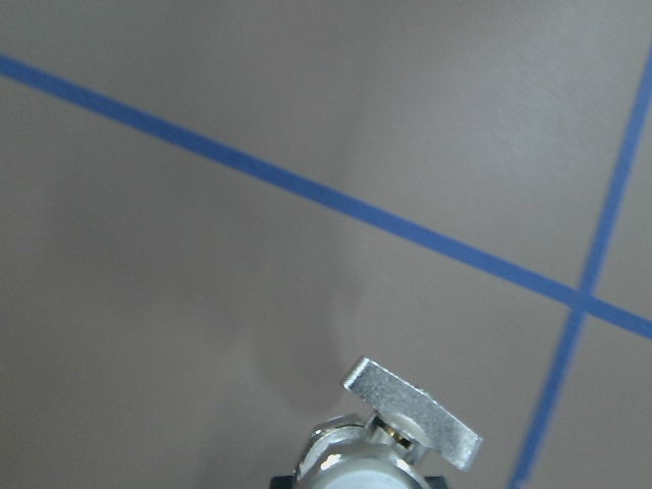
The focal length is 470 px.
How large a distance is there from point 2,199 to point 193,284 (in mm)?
101

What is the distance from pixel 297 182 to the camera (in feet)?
0.81

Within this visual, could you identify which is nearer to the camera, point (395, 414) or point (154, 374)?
point (395, 414)

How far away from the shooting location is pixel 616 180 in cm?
26.8

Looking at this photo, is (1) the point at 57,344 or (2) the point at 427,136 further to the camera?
(2) the point at 427,136

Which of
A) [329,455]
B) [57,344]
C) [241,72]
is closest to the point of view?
[329,455]

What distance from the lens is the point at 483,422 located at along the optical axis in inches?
9.77

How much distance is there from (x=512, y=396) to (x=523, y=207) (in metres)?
0.10

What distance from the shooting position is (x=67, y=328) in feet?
0.75

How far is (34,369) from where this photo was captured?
22.6 cm

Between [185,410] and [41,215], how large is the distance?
4.68 inches

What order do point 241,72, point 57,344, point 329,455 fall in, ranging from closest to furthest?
point 329,455 → point 57,344 → point 241,72

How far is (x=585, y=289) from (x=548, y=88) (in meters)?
0.12

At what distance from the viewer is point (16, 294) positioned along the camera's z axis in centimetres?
22.7

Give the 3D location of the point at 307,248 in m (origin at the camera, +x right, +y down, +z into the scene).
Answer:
(-0.010, 0.001, 0.245)

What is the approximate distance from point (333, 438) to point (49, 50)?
0.756 feet

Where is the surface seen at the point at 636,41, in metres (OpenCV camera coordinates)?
(0.182, -0.121, 0.276)

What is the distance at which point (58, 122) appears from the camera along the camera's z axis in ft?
0.77

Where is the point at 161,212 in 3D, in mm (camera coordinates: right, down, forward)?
(-83, -17, 238)

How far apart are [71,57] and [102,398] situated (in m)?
0.17

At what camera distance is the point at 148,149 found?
0.24 m

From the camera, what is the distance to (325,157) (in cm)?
25.0

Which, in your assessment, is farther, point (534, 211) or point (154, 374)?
point (534, 211)
